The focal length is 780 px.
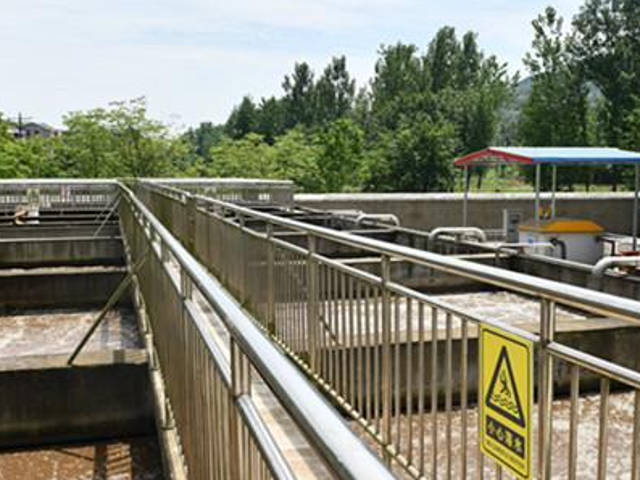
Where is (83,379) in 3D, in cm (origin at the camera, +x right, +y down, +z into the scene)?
(-191, 112, 639)

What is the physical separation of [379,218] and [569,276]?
305 inches

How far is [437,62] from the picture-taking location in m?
74.3

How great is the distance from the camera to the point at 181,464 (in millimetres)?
4075

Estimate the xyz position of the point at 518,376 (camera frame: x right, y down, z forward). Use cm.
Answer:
(65, 45, 255)

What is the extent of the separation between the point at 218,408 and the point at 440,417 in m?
3.71

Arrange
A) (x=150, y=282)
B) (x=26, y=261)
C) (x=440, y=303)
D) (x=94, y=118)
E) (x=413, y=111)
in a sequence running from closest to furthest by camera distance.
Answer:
(x=440, y=303) < (x=150, y=282) < (x=26, y=261) < (x=94, y=118) < (x=413, y=111)

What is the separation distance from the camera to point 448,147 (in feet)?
165

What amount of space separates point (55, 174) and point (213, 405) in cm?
5137

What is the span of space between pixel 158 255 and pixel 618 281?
21.4 ft

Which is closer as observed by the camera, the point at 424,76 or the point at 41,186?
the point at 41,186

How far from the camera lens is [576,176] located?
49.8m

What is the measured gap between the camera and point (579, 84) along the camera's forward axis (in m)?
52.6

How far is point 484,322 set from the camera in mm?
2844

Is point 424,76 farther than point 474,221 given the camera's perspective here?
Yes

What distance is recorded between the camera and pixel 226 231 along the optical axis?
7.90m

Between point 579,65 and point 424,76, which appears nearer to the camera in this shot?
point 579,65

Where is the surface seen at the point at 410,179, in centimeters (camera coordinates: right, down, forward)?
(588, -393, 5053)

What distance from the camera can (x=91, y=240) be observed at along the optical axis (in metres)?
15.4

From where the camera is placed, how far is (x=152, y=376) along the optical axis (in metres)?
5.87

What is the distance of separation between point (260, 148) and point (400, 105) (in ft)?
54.1

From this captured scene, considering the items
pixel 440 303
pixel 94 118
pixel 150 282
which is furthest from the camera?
pixel 94 118

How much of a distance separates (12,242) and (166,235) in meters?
11.4
